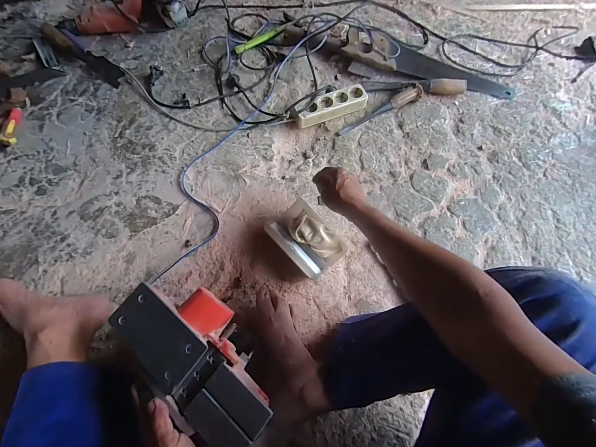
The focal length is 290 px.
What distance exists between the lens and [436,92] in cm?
80.8

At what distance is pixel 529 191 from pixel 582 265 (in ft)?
0.625

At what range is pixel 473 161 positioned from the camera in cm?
72.9

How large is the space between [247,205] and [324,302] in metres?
0.273

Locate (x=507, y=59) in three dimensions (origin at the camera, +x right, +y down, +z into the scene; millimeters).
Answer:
(648, -508, 889)

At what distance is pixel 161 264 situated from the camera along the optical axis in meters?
0.597

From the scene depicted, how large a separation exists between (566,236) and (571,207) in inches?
3.20

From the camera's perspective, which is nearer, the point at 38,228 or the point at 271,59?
the point at 38,228

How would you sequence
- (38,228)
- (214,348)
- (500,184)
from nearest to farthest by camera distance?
(214,348) → (38,228) → (500,184)

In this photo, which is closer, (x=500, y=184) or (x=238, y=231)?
(x=238, y=231)

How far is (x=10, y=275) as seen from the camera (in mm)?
571

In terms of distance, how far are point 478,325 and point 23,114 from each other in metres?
1.062

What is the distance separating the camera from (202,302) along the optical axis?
1.448ft

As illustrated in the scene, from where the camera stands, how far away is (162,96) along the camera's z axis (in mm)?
775

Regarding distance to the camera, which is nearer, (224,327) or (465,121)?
(224,327)

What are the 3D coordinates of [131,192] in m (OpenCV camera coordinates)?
(-0.382, -0.072, 0.658)

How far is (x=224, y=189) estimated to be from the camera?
67.2 cm

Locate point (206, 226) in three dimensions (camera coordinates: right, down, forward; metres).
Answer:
(-0.203, 0.007, 0.633)

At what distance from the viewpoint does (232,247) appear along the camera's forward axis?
61.5cm

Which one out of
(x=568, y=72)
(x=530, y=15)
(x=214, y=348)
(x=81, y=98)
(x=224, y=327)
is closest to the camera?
(x=214, y=348)

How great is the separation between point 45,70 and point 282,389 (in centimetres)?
103.0

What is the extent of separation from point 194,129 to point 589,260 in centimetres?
96.2

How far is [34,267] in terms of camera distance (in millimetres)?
582
